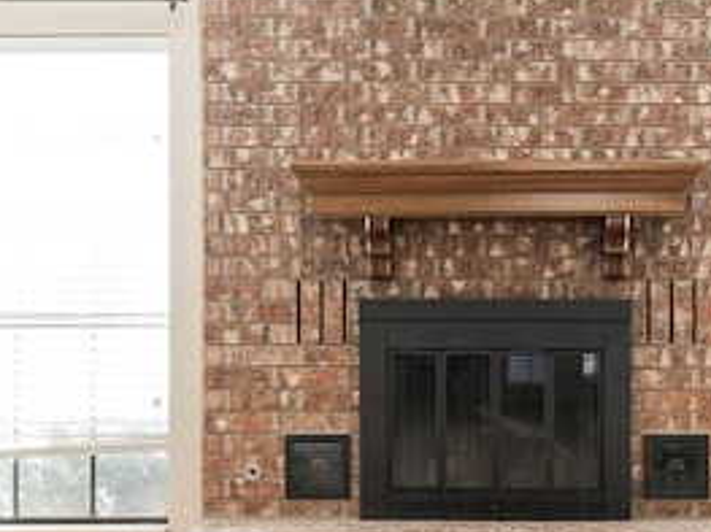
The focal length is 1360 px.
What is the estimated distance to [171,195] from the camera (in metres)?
5.40

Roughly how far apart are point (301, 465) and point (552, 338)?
3.52 feet

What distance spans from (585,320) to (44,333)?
83.1 inches

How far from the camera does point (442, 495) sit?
511 cm

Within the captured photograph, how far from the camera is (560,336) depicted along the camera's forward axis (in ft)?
16.8

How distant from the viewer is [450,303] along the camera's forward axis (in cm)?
515

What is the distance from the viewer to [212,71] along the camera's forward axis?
531cm

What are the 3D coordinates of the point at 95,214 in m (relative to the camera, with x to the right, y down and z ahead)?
(-1.01, -0.20, 5.46)

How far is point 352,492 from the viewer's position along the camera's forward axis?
5.19 m

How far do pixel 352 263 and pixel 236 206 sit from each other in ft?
1.62

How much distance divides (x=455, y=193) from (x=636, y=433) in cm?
116

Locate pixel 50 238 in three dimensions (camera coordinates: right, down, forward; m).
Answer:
(-1.18, -0.10, 5.47)

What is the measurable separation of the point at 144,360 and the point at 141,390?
12 centimetres

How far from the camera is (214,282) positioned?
208 inches

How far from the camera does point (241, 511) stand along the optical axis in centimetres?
524

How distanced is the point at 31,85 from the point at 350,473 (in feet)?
6.46

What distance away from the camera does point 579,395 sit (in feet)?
16.8

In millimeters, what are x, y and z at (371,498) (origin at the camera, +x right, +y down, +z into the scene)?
(62, 878, 5132)
